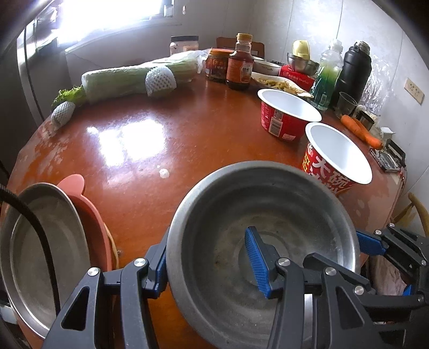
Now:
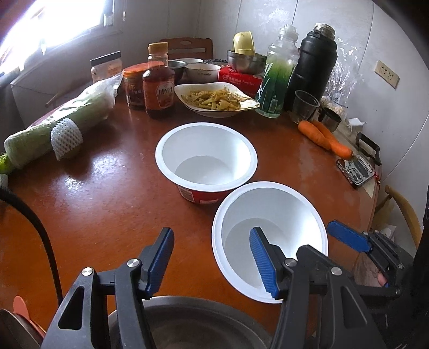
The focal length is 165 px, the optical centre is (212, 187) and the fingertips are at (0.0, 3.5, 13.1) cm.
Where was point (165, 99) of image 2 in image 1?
[245, 76]
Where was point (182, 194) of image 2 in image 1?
[270, 128]
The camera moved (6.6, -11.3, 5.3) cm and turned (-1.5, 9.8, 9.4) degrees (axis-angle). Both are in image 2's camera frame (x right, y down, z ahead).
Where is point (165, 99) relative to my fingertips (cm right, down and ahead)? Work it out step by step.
Same point in image 1: (245, 76)
Lens distortion: too large to triangulate
Estimated depth ~ 26.5 cm
Right of the camera ~ -8.9 cm
Down from the camera ~ -16.4 cm
Offset = (right, down, depth) - fingertips = (-8.9, -16.4, 26.5) - (0.0, 3.5, 13.1) = (-8.9, -19.9, 13.4) cm
Between the fingers? no
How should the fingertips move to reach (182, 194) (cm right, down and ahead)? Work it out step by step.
Same point in image 1: (270, 128)
Lens distortion: too large to triangulate
Estimated depth ~ 18.8 cm
Right of the camera = (x - centre x) * depth / focal length = (182 - 212) * 18.8 / 165 = -3.4 cm
Down from the camera = (y - centre y) * depth / focal length = (194 - 187) * 18.8 / 165 = 0.8 cm
Offset = (right, down, depth) - fingertips = (-3.4, 0.8, 18.8) - (0.0, 3.5, 13.1) = (-3.4, -2.7, 5.7) cm
Between the fingers? no
